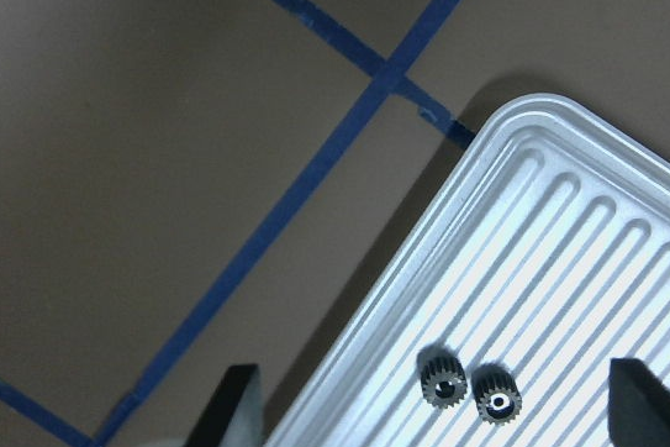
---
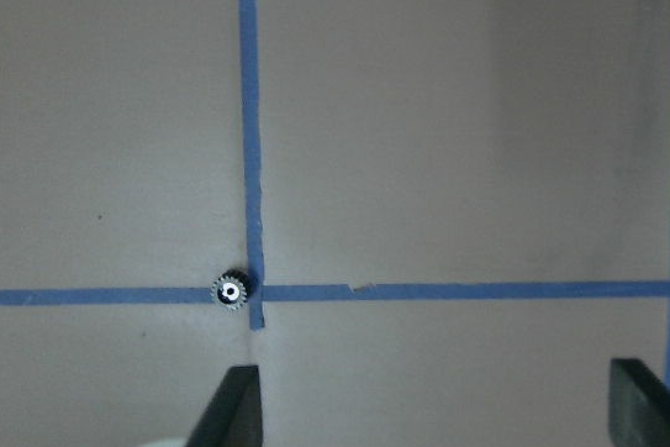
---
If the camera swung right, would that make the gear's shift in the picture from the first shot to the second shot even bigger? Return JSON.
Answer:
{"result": "yes"}
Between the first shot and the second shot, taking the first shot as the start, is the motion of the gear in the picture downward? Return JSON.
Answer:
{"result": "no"}
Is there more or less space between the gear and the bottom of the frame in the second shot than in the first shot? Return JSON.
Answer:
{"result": "more"}
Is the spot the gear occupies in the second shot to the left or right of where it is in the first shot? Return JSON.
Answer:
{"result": "left"}
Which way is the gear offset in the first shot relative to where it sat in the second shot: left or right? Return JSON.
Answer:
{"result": "right"}
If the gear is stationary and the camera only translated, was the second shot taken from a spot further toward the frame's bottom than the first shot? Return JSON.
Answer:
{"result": "yes"}
